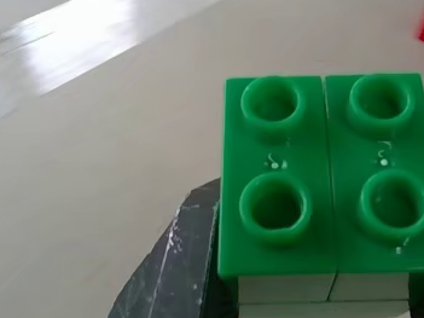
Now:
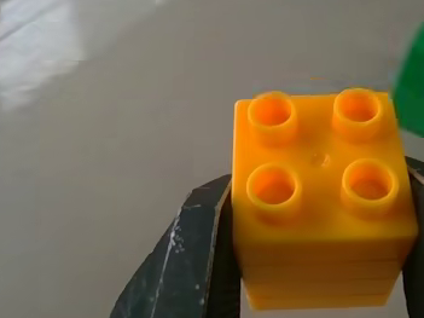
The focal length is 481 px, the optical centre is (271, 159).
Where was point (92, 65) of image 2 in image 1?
[69, 86]
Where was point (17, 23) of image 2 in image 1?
[21, 43]
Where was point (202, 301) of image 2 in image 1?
on the gripper
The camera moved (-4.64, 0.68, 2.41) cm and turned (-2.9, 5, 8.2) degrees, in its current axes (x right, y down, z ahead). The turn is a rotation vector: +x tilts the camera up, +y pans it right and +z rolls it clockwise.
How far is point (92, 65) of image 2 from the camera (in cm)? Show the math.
In image 1: (69, 86)
Lens distortion: small
Without the rotation = (69, 86) rotated by (2.9, -5, -8.2) degrees = (5, 92)
Disparity in x = 5 - 92 = -87 px
Pixels from centre = 5 - 271 = -266 px
Depth = (focal length * move right - pixels from centre * move ahead) / disparity = (481 * (-4.64) - (-266) * 2.41) / (-87) = (-2231.84 - (-641.06)) / (-87) = -1590.78 / (-87) = 18.3 cm
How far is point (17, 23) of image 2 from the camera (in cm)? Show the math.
In image 1: (21, 43)
Lens distortion: small
Without the rotation = (21, 43) rotated by (2.9, -5, -8.2) degrees = (-55, 53)
Disparity in x = -55 - 17 = -72 px
Pixels from centre = -55 - 271 = -326 px
Depth = (focal length * move right - pixels from centre * move ahead) / disparity = (481 * (-4.64) - (-326) * 2.41) / (-72) = (-2231.84 - (-785.66)) / (-72) = -1446.18 / (-72) = 20.1 cm
